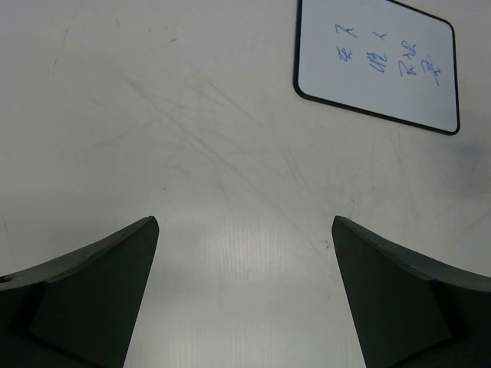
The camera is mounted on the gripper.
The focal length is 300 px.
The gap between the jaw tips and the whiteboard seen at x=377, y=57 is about four hundred twenty-seven millimetres.
